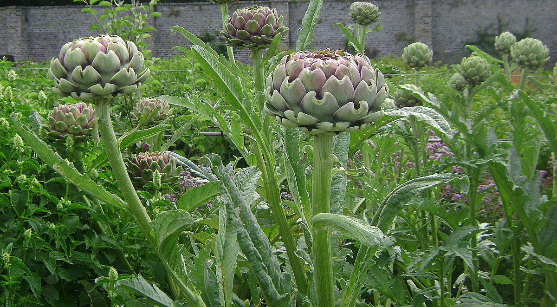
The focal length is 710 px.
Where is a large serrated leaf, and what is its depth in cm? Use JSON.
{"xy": [66, 167], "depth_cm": 71.6}
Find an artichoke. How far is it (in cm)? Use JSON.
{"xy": [325, 91], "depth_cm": 66.1}
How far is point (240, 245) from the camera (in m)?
0.713
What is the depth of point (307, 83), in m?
0.666
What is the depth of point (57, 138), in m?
0.967
